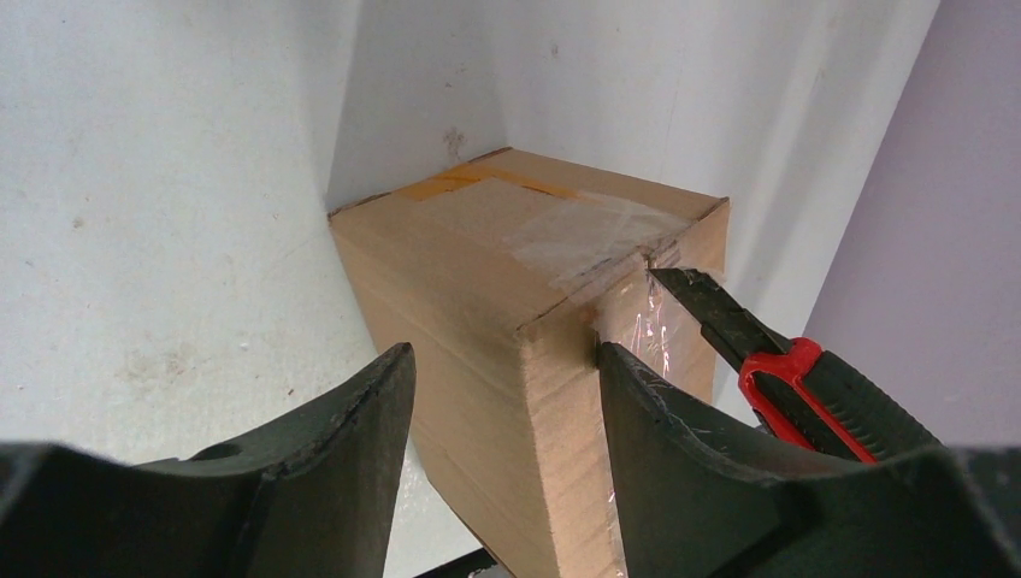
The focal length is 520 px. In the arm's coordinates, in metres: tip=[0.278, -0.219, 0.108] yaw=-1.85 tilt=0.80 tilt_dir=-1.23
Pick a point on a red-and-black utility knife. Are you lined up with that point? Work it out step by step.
Red-and-black utility knife: pixel (820, 406)
Spot straight below the gripper: (505, 351)
Gap right in the image ≈ 0.046 m
Gap up in the image ≈ -0.002 m
Image right, in the arm's axes = (cos(yaw), sin(yaw)) = (cos(-1.85), sin(-1.85)) = (-0.276, -0.961)
Image up, in the arm's axes = (-sin(yaw), cos(yaw)) = (0.961, -0.276)
Move = gap right × image right + gap up × image up = 0.046 × (-0.276, -0.961) + (-0.002) × (0.961, -0.276) = (-0.015, -0.044) m
Goal = tip + move = (0.278, -0.219) + (-0.015, -0.044) = (0.263, -0.263) m
Length of the move = √((-0.015)² + (-0.044)²) = 0.046 m
Lined up (within 0.02 m)? 0.046 ≥ 0.02, so no
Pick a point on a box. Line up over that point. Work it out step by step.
Box: pixel (497, 255)
Spot straight below the gripper: (505, 351)
Gap right in the image ≈ 0.012 m
Gap up in the image ≈ 0.021 m
Image right, in the arm's axes = (cos(yaw), sin(yaw)) = (cos(-1.85), sin(-1.85)) = (-0.276, -0.961)
Image up, in the arm's axes = (-sin(yaw), cos(yaw)) = (0.961, -0.276)
Move = gap right × image right + gap up × image up = 0.012 × (-0.276, -0.961) + 0.021 × (0.961, -0.276) = (0.017, -0.017) m
Goal = tip + move = (0.278, -0.219) + (0.017, -0.017) = (0.295, -0.236) m
Length of the move = √(0.017² + (-0.017)²) = 0.024 m
Lined up already (within 0.02 m)? 0.024 ≥ 0.02, so no
